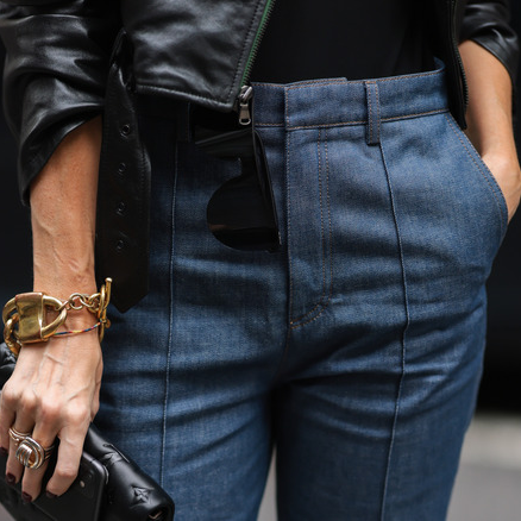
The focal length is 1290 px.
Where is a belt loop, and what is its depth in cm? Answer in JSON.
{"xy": [372, 112], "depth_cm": 108.4}
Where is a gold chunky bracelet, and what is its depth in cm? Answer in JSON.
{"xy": [37, 309], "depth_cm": 102.8}
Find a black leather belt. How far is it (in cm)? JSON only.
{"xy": [124, 188], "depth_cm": 102.3}
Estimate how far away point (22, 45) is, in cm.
103.3
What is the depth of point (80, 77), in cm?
102.0
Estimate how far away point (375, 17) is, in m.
1.104
